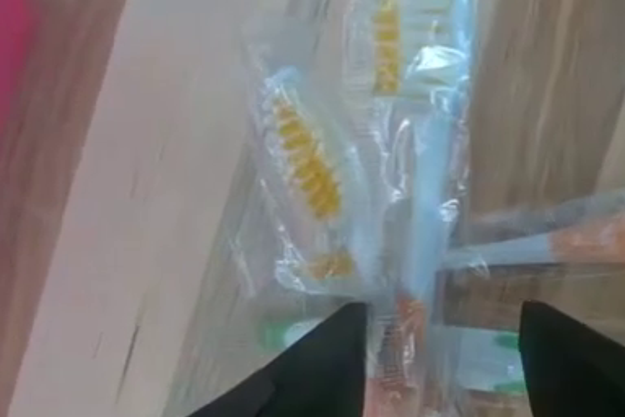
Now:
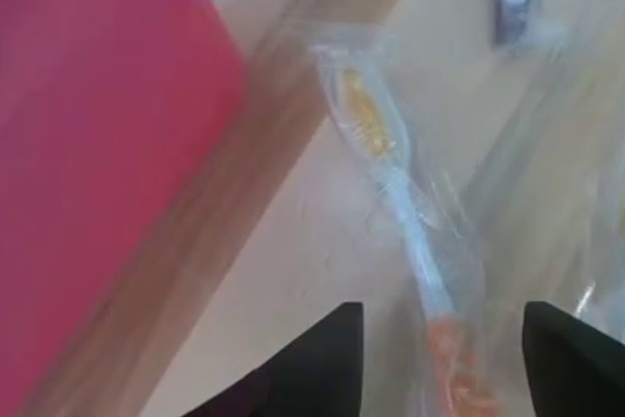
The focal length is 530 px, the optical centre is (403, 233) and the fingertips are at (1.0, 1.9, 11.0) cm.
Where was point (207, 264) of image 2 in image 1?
[47, 198]
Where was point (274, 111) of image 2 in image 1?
[69, 31]
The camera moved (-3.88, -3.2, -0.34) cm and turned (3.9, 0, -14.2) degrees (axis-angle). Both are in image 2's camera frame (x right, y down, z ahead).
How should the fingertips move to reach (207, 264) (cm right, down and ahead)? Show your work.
Match in image 1: (47, 198)
Lens distortion: small
Corrected for the turn = (47, 198) rotated by (-3.9, 0, 14.2) degrees = (65, 148)
Shift in x = 65 − 207 = -142 px
Pixels from centre = 65 − 403 = -338 px
Depth = (focal length × move right − pixels from centre × move ahead) / shift = (530 × (-3.88) − (-338) × (-0.34)) / (-142) = (-2056.4 − 114.92) / (-142) = -2171.32 / (-142) = 15.3 cm
Right of the camera = (x − centre x) × depth / focal length = (207 − 403) × 15.3 / 530 = -5.7 cm
Down from the camera = (y − centre y) × depth / focal length = (264 − 233) × 15.3 / 530 = 0.9 cm
From the fingertips = (right, down, depth) − fingertips = (-5.7, 0.9, 15.3) − (1.0, 1.9, 11.0) = (-6.7, -1.0, 4.3) cm
Would the fingertips close on that exact spot? no
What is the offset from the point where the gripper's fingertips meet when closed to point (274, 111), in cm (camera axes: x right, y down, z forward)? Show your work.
Match in image 1: (69, 31)
Lens distortion: small
Corrected for the turn = (69, 31) rotated by (-3.9, 0, 14.2) degrees = (132, -2)
Shift in x = 132 − 274 = -142 px
Pixels from centre = 132 − 403 = -271 px
Depth = (focal length × move right − pixels from centre × move ahead) / shift = (530 × (-3.88) − (-271) × (-0.34)) / (-142) = (-2056.4 − 92.14) / (-142) = -2148.54 / (-142) = 15.1 cm
Right of the camera = (x − centre x) × depth / focal length = (274 − 403) × 15.1 / 530 = -3.7 cm
Down from the camera = (y − centre y) × depth / focal length = (111 − 233) × 15.1 / 530 = -3.5 cm
From the fingertips = (right, down, depth) − fingertips = (-3.7, -3.5, 15.1) − (1.0, 1.9, 11.0) = (-4.7, -5.4, 4.1) cm
Would the fingertips close on that exact spot? no
